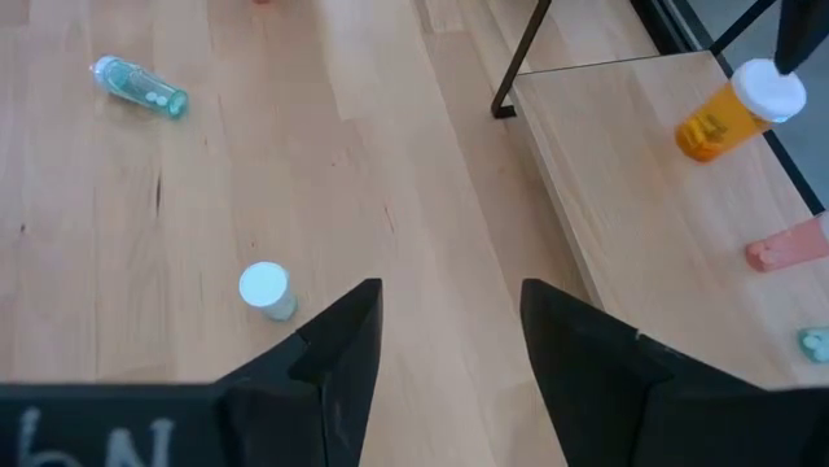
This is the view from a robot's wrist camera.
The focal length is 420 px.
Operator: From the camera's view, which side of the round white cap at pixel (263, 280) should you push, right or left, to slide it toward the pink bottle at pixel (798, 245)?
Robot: left
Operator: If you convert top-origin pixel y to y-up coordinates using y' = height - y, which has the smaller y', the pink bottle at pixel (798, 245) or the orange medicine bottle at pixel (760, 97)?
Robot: the pink bottle
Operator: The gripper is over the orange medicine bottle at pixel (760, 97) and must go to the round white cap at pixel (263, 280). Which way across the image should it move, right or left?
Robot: left
